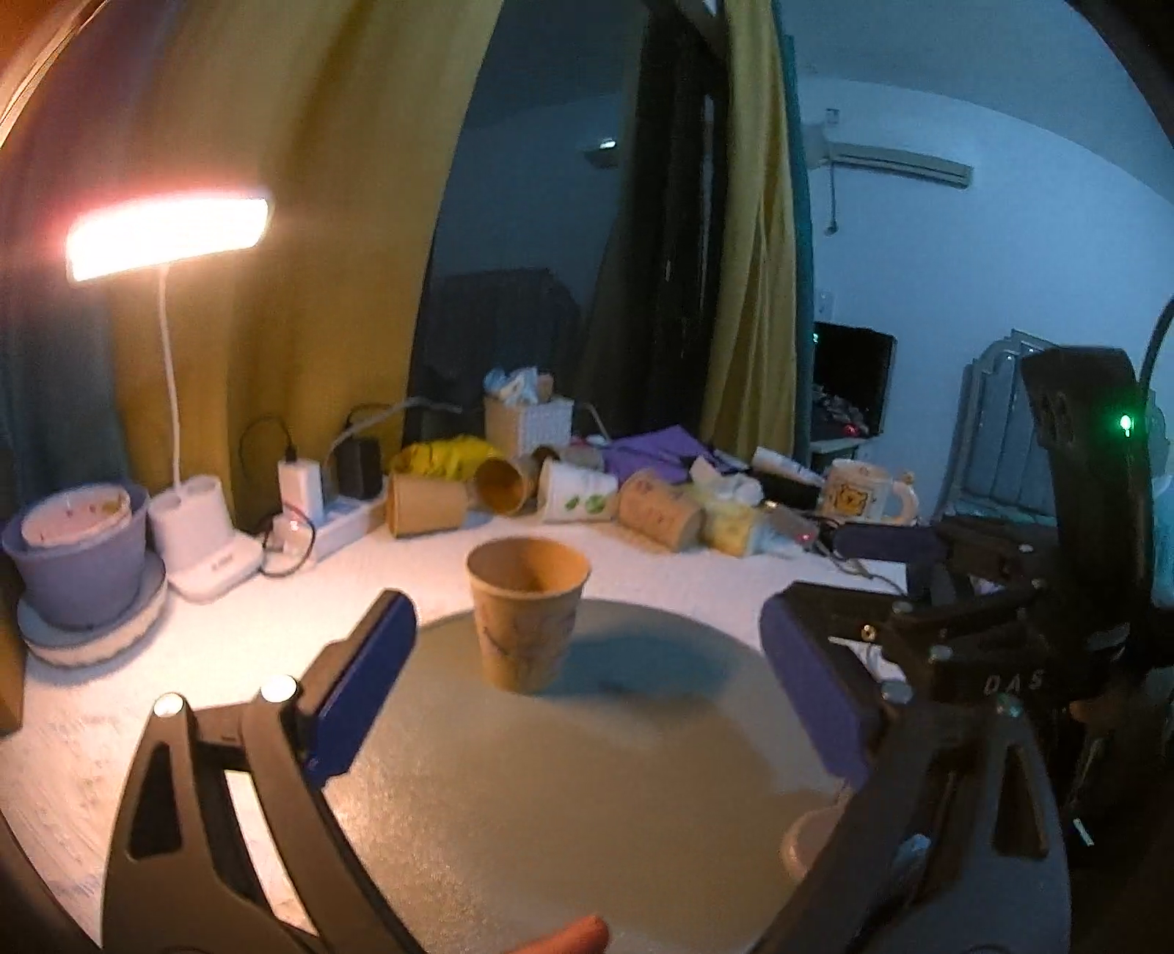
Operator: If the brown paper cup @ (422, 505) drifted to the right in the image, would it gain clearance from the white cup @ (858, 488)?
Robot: no
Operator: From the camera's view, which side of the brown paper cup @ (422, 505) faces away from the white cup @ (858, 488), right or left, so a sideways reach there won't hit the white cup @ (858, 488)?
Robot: left
